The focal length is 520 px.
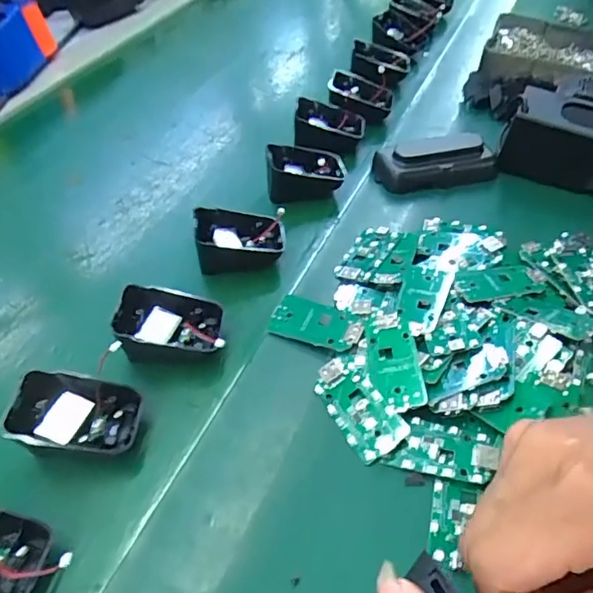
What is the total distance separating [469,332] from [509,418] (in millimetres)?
58

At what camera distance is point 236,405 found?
0.322 m

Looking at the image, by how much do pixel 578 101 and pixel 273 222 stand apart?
0.981 feet

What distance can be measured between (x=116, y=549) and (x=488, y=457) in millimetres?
206

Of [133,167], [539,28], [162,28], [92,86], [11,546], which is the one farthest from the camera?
[162,28]

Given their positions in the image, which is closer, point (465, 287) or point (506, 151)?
point (465, 287)

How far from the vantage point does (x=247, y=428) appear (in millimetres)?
314

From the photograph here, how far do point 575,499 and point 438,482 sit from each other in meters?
0.137

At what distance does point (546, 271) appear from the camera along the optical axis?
1.216 feet

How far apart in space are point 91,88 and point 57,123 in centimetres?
7.8

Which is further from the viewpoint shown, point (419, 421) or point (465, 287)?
point (465, 287)

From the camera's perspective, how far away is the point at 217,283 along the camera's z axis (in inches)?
15.72

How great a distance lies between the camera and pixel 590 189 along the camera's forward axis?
46.3 centimetres

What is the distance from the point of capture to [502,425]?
296 millimetres

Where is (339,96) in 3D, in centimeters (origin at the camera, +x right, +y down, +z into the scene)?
(4.3, -19.9, 52.1)

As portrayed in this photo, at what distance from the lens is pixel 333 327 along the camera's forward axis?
348 millimetres

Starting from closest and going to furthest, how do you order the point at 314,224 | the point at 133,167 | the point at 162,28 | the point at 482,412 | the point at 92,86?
1. the point at 482,412
2. the point at 314,224
3. the point at 133,167
4. the point at 92,86
5. the point at 162,28

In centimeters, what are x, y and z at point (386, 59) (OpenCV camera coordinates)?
(10.3, -27.1, 60.0)

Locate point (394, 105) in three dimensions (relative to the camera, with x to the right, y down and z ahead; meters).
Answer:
(0.103, -0.201, 0.553)

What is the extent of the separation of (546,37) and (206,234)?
484 millimetres

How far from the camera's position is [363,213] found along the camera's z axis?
450 millimetres

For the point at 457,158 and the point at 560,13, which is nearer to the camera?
the point at 457,158

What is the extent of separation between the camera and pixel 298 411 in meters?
0.317
